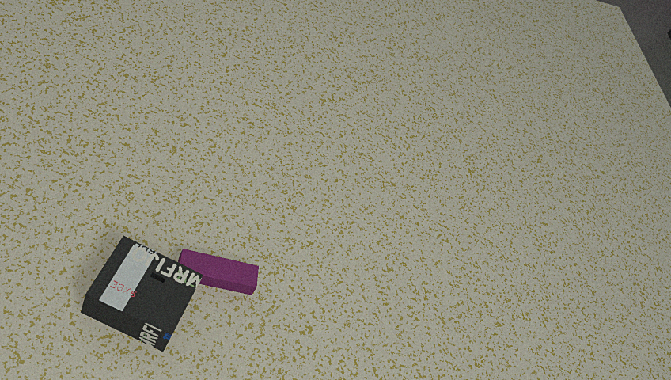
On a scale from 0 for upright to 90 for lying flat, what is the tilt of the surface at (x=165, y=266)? 90°
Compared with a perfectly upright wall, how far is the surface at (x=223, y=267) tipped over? 90°
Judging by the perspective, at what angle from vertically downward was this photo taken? 43°
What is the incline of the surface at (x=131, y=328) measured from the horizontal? 90°
